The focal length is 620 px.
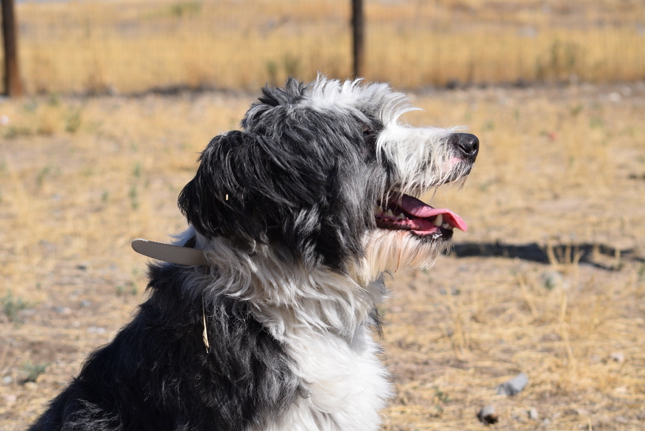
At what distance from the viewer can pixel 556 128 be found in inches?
393

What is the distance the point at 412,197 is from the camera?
2.19 meters

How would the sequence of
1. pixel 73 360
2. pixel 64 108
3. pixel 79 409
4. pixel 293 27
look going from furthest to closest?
1. pixel 293 27
2. pixel 64 108
3. pixel 73 360
4. pixel 79 409

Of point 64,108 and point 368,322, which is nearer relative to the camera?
point 368,322

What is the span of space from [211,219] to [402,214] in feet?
2.25

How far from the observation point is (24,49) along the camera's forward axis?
573 inches

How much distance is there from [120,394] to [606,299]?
3.42m

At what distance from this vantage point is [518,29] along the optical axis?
2089cm

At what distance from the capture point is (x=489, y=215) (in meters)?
6.29

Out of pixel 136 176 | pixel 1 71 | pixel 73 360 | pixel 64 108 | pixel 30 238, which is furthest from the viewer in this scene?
pixel 1 71

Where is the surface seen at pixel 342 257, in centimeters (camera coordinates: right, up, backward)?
(6, -13, -198)

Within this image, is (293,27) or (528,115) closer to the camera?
(528,115)

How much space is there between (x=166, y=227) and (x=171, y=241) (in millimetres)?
3460

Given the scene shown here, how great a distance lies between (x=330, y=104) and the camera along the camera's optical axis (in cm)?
211

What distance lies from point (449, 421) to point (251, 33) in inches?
642

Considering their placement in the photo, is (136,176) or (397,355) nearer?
(397,355)

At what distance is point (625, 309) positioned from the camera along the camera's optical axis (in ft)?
13.7

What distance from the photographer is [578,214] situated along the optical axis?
6.17 metres

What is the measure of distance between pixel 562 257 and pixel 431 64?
9865 mm

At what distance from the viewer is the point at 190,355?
1.94 meters

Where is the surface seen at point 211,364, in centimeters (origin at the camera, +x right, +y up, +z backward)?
(-34, -46, -191)

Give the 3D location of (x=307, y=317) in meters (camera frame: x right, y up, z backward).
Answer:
(-0.05, -0.33, -2.01)

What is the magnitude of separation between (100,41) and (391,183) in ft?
49.5
